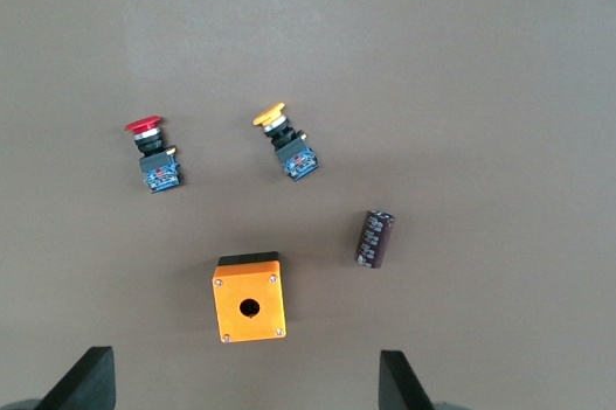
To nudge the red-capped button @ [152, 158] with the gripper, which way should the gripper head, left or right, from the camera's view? left
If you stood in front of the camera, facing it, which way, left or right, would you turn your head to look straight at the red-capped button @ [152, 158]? right
